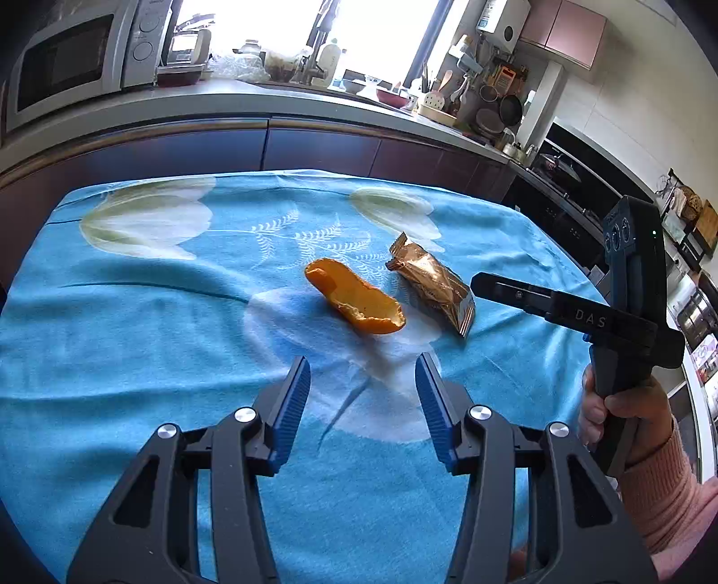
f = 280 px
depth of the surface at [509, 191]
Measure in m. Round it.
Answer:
1.34 m
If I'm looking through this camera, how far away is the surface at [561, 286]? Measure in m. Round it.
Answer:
0.39 m
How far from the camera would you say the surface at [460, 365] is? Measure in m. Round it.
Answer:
0.20 m
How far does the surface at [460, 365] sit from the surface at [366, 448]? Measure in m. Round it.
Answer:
0.10 m
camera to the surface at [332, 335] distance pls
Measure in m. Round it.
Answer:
0.18 m
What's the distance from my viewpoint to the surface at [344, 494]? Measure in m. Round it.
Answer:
0.11 m
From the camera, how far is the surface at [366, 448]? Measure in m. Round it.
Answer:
0.14 m
